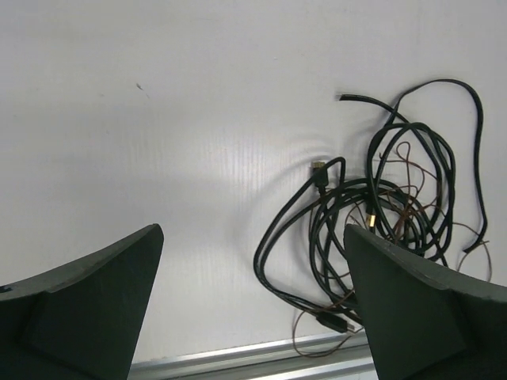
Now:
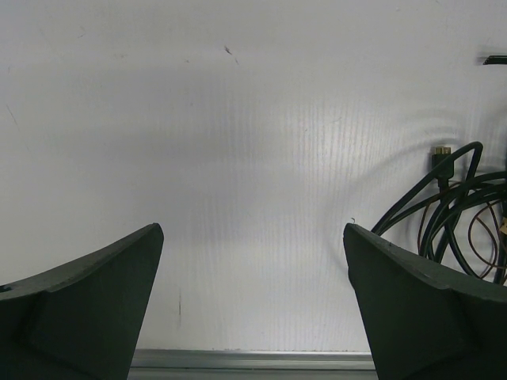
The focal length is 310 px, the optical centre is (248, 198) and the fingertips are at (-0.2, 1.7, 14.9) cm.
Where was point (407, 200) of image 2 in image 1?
[291, 204]
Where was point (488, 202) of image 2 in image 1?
[355, 202]
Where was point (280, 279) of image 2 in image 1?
[198, 283]
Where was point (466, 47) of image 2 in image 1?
[327, 87]
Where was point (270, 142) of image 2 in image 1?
[181, 163]
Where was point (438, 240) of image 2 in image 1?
[325, 237]
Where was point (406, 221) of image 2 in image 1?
[299, 223]
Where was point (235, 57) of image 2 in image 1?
[146, 92]
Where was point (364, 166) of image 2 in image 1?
[261, 180]
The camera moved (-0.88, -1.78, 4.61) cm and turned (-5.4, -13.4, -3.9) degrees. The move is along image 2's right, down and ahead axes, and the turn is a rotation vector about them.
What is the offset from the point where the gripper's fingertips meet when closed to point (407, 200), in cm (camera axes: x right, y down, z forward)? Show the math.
Match in image 1: (291, 204)
Lens distortion: too large to triangulate
Depth by eye ≈ 25.4 cm
Right of the camera ≈ 13.4 cm
Down from the camera ≈ 0.2 cm
From the fingertips = (right, down, depth) − fingertips = (13.4, 0.2, 25.4) − (-0.2, 1.7, 14.9) = (13.6, -1.5, 10.5) cm
Between the fingers? no
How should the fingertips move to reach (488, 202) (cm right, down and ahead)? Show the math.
Match in image 1: (355, 202)
Lens distortion: too large to triangulate
Depth by eye ≈ 25.5 cm
Right of the camera ≈ 20.5 cm
Down from the camera ≈ 0.3 cm
From the fingertips = (right, down, depth) − fingertips = (20.5, 0.3, 25.5) − (-0.2, 1.7, 14.9) = (20.7, -1.4, 10.6) cm
Between the fingers? no
